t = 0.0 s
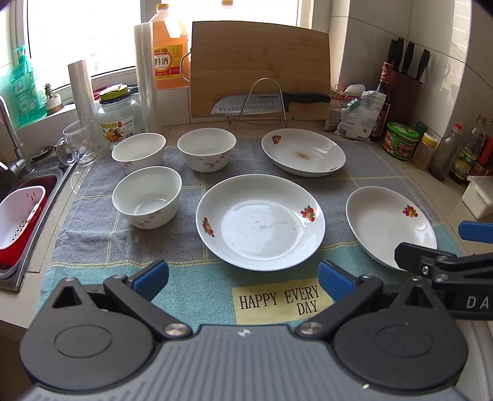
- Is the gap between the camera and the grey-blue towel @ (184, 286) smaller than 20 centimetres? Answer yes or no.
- No.
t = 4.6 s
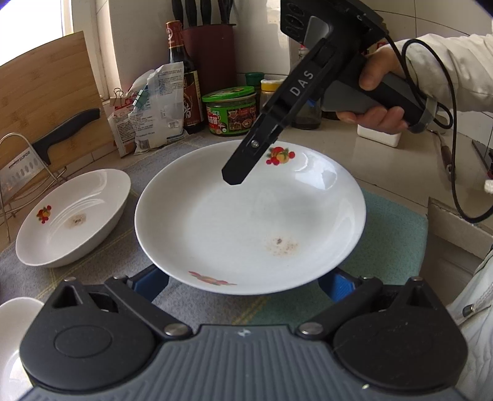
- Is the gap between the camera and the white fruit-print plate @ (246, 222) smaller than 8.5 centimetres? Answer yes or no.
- No.
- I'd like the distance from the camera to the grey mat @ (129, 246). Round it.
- Relative to the camera, the grey mat @ (129, 246) sits at a depth of 21 centimetres.
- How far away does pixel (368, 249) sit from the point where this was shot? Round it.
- The camera is separated from pixel (368, 249) by 19 centimetres.
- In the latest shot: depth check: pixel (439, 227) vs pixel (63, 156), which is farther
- Given pixel (439, 227) and pixel (63, 156), the farther one from the lens is pixel (63, 156).
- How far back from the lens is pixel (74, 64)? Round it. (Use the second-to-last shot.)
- Pixel (74, 64) sits 35 centimetres from the camera.
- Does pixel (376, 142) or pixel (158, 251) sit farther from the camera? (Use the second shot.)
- Between pixel (376, 142) and pixel (158, 251), the greater distance from the camera belongs to pixel (376, 142).
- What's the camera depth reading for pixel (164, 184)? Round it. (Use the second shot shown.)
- Looking through the camera, pixel (164, 184) is about 20 centimetres away.
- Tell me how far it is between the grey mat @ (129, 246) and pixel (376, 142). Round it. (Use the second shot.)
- As the crow flies, the grey mat @ (129, 246) to pixel (376, 142) is 44 centimetres.
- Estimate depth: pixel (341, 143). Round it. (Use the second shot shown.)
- The distance from the camera to pixel (341, 143) comes out to 37 centimetres.
